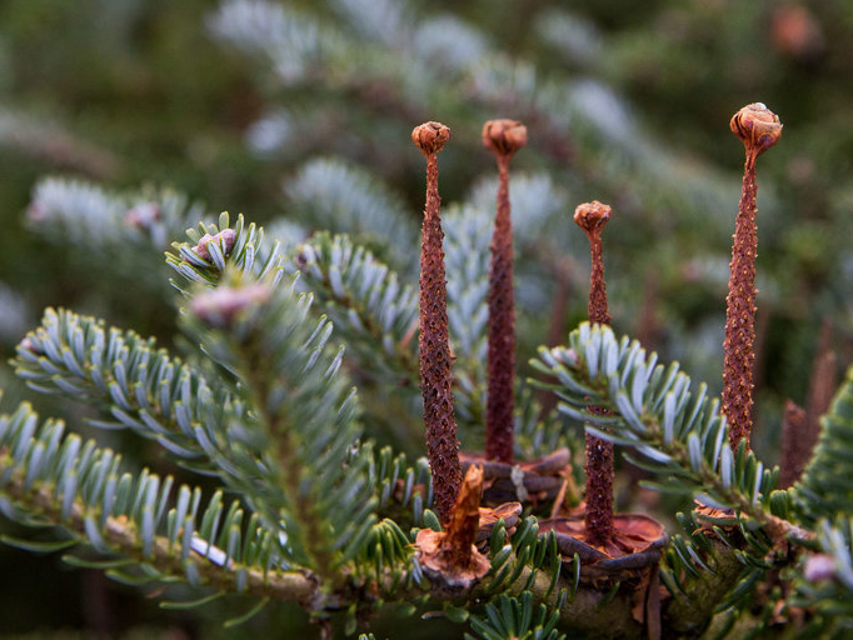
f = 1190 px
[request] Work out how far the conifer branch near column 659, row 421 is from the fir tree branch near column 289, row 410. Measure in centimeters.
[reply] 6.2 cm.
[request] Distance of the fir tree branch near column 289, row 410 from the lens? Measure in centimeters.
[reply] 17.4 cm.
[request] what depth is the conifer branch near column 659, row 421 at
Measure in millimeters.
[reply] 197 mm.
